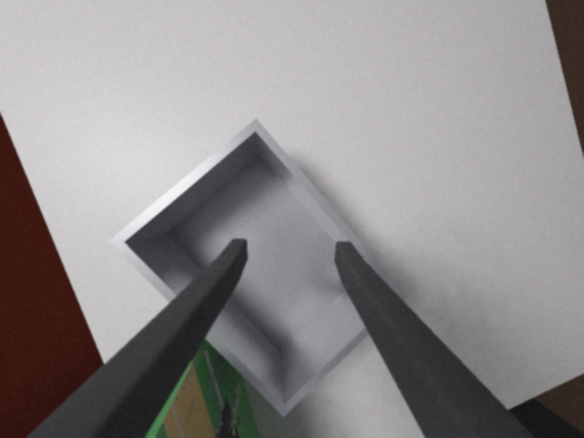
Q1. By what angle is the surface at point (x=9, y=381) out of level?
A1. 90 deg

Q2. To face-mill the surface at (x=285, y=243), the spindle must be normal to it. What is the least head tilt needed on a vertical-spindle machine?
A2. 0 deg

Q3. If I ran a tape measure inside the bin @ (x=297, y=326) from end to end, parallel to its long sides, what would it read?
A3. 16.8 centimeters

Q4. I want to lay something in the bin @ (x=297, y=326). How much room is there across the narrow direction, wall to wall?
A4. 12.0 centimeters

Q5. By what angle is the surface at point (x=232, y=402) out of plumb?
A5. 0 deg

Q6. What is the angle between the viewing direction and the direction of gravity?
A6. 7 deg

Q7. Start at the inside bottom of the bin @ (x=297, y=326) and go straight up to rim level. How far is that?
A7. 6.4 centimeters

